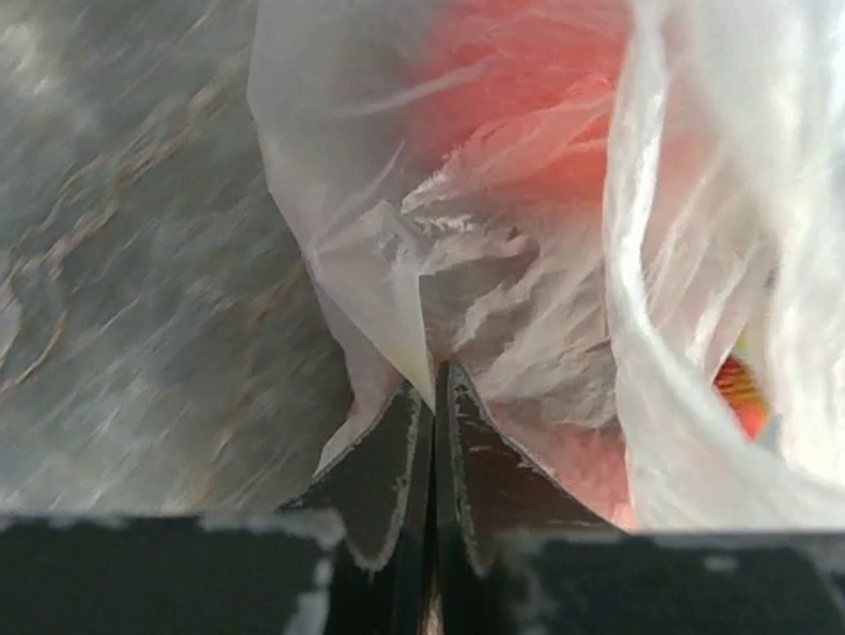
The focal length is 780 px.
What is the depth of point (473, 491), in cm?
8.4
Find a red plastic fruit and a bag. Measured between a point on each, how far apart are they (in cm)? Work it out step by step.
Red plastic fruit: at (525, 50), depth ≈ 17.5 cm
Bag: at (514, 166), depth ≈ 17.3 cm
Offset in the image plane ≈ 2.7 cm
Depth offset = 17.5 - 17.3 = 0.2 cm
Straight-line distance = √(offset in the image plane² + depth offset²) = √(2.7² + 0.2²) = 2.7 cm
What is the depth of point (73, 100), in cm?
14.9
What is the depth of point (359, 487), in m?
0.085
